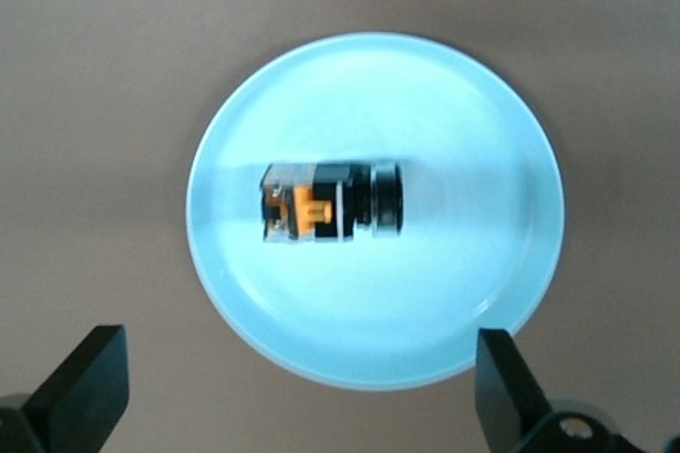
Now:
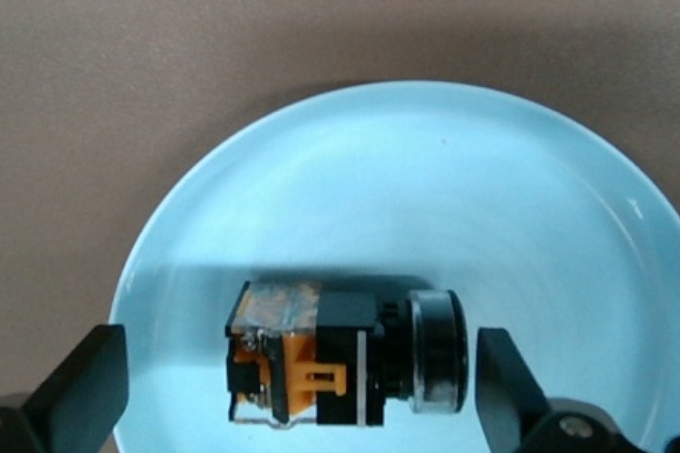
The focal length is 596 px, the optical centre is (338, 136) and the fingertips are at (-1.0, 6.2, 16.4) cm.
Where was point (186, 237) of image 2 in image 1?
[232, 136]
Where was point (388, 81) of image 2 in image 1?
[355, 34]
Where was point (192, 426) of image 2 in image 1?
[240, 253]
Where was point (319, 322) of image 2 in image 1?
[314, 180]
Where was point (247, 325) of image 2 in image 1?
[272, 183]
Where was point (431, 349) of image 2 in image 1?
[381, 196]
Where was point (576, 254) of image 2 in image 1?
[477, 143]
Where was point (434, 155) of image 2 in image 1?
[387, 80]
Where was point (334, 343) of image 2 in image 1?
[323, 192]
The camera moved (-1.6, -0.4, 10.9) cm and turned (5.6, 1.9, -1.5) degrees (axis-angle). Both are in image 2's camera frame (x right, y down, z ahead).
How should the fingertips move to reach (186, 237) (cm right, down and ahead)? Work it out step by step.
Match in image 1: (232, 136)
Lens distortion: small
Corrected for the turn = (232, 136) rotated by (-5.6, -1.9, 1.5) degrees = (210, 192)
Parallax in y = 192 - 237 = -45 px
Pixels from centre = 192 - 136 = 56 px
Depth = (focal length * move down - pixels from centre * move ahead) / parallax = (596 * (-0.4) - 56 * 10.9) / (-45) = (-238.4 - 610.4) / (-45) = -848.8 / (-45) = 18.9 cm
Right of the camera = (x - centre x) * depth / focal length = (186 - 338) * 18.9 / 596 = -4.8 cm
Down from the camera = (y - centre y) * depth / focal length = (237 - 136) * 18.9 / 596 = 3.2 cm
From the fingertips = (right, down, depth) - fingertips = (-4.8, 3.2, 18.9) - (-1.0, 6.2, 16.4) = (-3.8, -3.0, 2.5) cm
Would closing now pinch that exact spot? no
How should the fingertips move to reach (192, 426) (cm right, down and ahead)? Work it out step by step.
Match in image 1: (240, 253)
Lens distortion: small
Corrected for the turn = (240, 253) rotated by (-5.6, -1.9, 1.5) degrees = (213, 313)
Parallax in y = 313 - 426 = -113 px
Pixels from centre = 313 - 136 = 177 px
Depth = (focal length * move down - pixels from centre * move ahead) / parallax = (596 * (-0.4) - 177 * 10.9) / (-113) = (-238.4 - 1929.3) / (-113) = -2167.7 / (-113) = 19.2 cm
Right of the camera = (x - centre x) * depth / focal length = (192 - 338) * 19.2 / 596 = -4.7 cm
Down from the camera = (y - centre y) * depth / focal length = (426 - 136) * 19.2 / 596 = 9.3 cm
From the fingertips = (right, down, depth) - fingertips = (-4.7, 9.3, 19.2) - (-1.0, 6.2, 16.4) = (-3.7, 3.1, 2.8) cm
Would closing now pinch that exact spot? no
